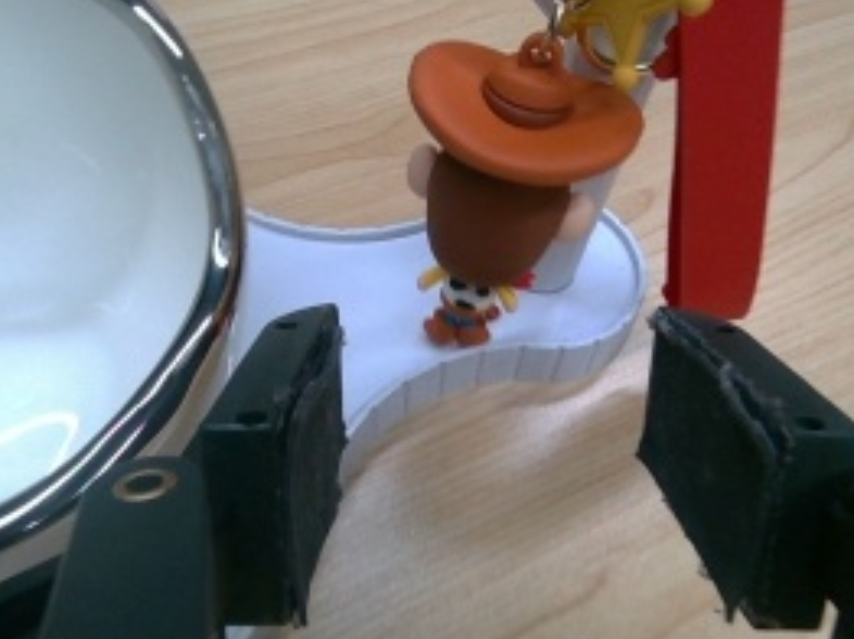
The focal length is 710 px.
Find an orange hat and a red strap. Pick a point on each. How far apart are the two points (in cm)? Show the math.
Orange hat: at (539, 125), depth ≈ 11.9 cm
Red strap: at (728, 53), depth ≈ 11.5 cm
Difference in the image plane ≈ 3.2 cm
Depth difference = 11.9 - 11.5 = 0.4 cm
Straight-line distance = √(difference in the image plane² + depth difference²) = √(3.2² + 0.4²) = 3.2 cm
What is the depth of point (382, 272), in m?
0.186
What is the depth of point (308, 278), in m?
0.184
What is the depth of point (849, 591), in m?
0.068
